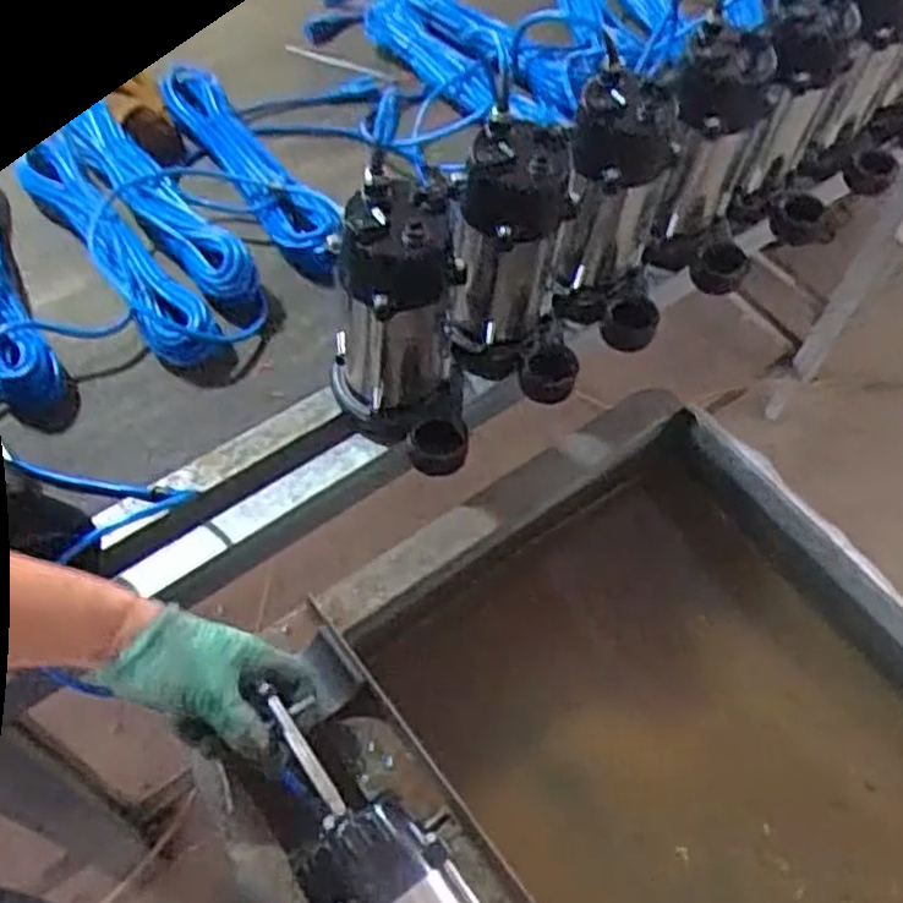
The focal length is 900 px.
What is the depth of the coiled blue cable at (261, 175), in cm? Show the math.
Edge pixels: (164, 75), (332, 271)
True size: about 29.2 cm
Size in the image = sqrt((332 - 164)^2 + (271 - 75)^2) = 258 px
Distance = focal length * true size / size in the image = 900 * 29.2 / 258 = 101.9 cm
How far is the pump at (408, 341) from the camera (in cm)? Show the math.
Edge pixels: (404, 176), (416, 469)
True size: about 25.5 cm
Size in the image = sqrt((416 - 404)^2 + (469 - 176)^2) = 293 px
Distance = focal length * true size / size in the image = 900 * 25.5 / 293 = 78.3 cm
